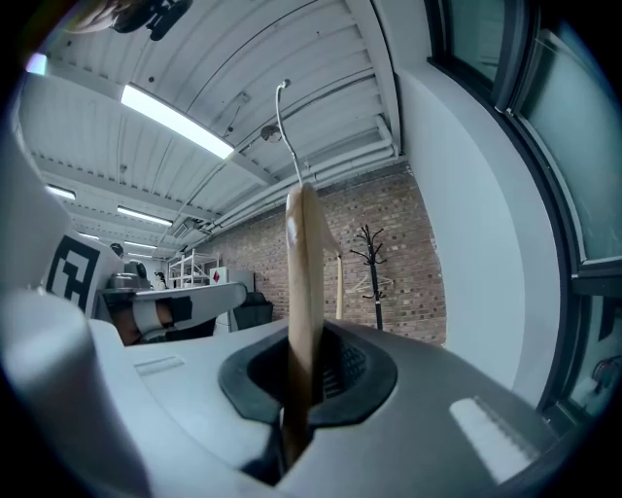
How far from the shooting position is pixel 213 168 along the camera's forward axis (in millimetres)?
1730

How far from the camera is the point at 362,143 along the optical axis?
5.002ft

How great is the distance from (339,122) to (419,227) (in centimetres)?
142.0

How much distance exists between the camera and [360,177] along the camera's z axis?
173.1 cm

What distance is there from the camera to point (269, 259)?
7.507ft

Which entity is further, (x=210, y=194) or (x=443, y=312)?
(x=210, y=194)

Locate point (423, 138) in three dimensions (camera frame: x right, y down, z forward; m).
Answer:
(0.908, -0.884, 0.868)

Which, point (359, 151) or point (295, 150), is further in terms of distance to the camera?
point (295, 150)

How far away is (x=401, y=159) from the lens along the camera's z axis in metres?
1.483

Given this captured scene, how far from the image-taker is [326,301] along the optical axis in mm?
1741

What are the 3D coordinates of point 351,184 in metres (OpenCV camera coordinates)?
(0.502, -0.802, 1.778)

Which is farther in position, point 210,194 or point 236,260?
point 236,260

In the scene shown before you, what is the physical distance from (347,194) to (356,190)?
121 mm

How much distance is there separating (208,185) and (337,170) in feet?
6.831

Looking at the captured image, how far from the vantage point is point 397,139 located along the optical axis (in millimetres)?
1311

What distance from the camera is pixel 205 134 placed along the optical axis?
961mm

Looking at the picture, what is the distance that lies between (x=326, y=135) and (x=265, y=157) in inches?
32.40
